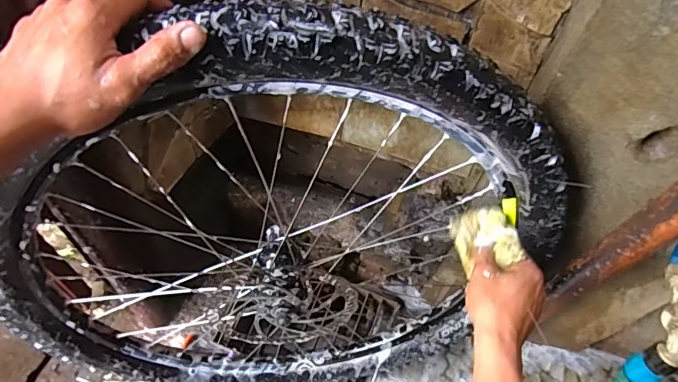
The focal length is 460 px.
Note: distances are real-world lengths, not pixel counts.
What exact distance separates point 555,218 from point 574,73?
0.159 meters

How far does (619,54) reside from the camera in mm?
404

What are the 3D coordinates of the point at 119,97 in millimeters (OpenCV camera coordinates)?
(-142, -60, 294)

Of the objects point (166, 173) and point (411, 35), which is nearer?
point (411, 35)

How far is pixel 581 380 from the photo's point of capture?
86.0 centimetres

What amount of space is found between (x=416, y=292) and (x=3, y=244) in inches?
27.10

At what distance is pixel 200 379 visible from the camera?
72.4 cm

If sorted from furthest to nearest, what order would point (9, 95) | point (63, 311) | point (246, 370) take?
point (246, 370), point (63, 311), point (9, 95)

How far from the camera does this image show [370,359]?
29.83 inches

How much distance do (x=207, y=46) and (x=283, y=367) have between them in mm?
595

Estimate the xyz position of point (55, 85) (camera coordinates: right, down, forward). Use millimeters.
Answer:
(-176, -66, 282)

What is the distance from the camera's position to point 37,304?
52.7 cm

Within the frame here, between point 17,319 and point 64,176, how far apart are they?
19.2 cm

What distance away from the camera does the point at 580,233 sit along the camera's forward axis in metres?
0.595

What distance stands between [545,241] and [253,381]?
50.3cm

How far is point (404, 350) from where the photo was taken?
29.15 inches

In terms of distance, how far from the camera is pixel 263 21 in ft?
1.030

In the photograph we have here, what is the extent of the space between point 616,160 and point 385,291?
1.714 ft

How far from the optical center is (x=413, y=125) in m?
0.651

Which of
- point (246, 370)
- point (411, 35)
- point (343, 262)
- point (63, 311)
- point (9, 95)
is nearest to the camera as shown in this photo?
point (9, 95)

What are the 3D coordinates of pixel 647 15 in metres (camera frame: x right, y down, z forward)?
(0.243, -0.139, 0.372)

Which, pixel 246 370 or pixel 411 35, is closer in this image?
pixel 411 35

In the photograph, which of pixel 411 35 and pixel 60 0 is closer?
pixel 60 0
